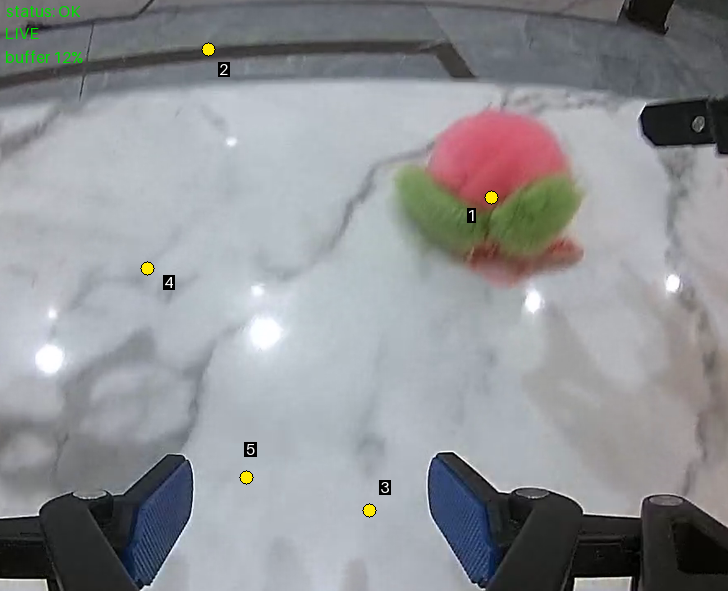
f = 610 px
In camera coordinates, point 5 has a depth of 25 cm.
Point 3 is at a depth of 25 cm.
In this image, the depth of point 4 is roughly 31 cm.
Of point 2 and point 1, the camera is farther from point 2.
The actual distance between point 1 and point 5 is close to 18 cm.
